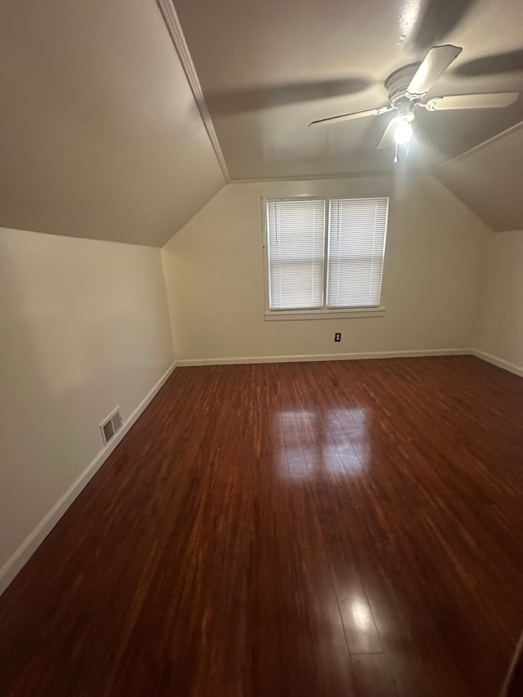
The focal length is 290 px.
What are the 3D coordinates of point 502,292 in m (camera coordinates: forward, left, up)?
(3.55, -2.95, 0.68)

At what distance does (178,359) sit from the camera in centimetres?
406

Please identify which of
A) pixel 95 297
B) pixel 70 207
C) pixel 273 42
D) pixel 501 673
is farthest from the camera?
pixel 95 297

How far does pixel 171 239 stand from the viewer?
3.60 m

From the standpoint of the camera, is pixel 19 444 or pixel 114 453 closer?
pixel 19 444

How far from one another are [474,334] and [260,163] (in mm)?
3553

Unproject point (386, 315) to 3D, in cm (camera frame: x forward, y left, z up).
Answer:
(389, -167, 44)

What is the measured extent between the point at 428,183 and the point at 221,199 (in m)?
2.48

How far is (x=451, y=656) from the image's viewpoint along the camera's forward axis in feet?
3.47

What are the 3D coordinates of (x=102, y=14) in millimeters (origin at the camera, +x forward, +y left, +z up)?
(942, 516, 1085)

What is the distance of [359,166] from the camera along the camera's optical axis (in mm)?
3160

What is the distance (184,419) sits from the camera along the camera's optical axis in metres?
2.73

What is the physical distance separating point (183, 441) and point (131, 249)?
1.89 m

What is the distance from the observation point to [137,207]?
7.54 feet

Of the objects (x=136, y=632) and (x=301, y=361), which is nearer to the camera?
(x=136, y=632)

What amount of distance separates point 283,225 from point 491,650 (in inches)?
146

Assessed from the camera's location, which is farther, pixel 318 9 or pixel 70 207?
pixel 70 207

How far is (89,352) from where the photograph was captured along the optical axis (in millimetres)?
2068

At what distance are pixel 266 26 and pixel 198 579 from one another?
244cm

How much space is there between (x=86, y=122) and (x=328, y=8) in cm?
109

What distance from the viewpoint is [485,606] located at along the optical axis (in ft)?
3.96

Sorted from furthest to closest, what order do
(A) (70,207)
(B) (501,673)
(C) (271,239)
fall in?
1. (C) (271,239)
2. (A) (70,207)
3. (B) (501,673)

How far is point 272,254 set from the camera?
3.69 meters
